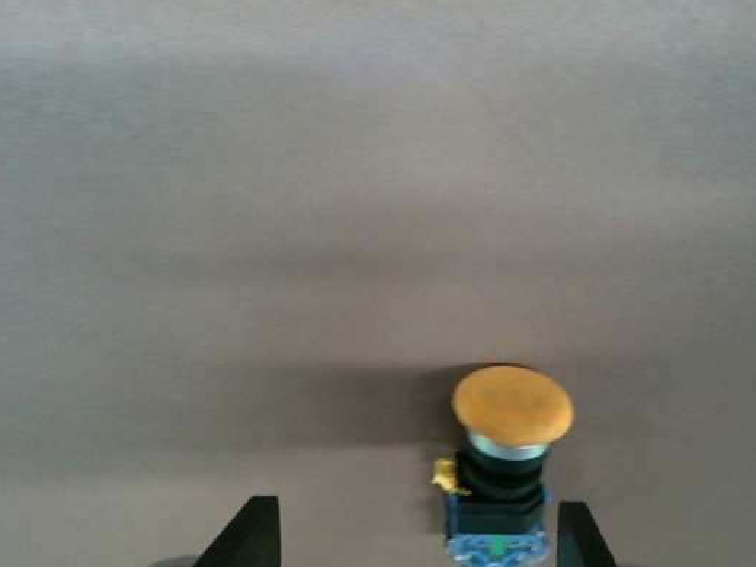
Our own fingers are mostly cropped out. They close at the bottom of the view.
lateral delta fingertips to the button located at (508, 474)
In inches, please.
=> 1.1 inches to the right.
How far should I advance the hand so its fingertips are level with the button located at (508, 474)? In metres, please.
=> About 0.021 metres.
